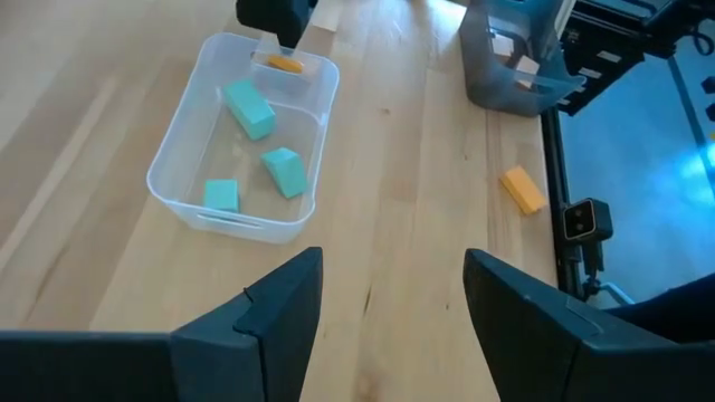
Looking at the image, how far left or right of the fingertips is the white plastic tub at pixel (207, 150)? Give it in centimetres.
18 cm to the left.
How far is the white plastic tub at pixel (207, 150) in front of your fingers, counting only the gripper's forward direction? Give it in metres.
0.30 m.
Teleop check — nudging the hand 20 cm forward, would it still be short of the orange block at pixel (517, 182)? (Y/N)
Y.
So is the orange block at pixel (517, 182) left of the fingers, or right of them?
Right.
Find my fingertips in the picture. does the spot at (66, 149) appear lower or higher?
Higher.
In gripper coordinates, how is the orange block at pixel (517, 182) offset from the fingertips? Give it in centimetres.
20 cm to the right, then 8 cm down, then 36 cm forward.
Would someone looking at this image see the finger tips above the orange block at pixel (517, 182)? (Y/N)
N.
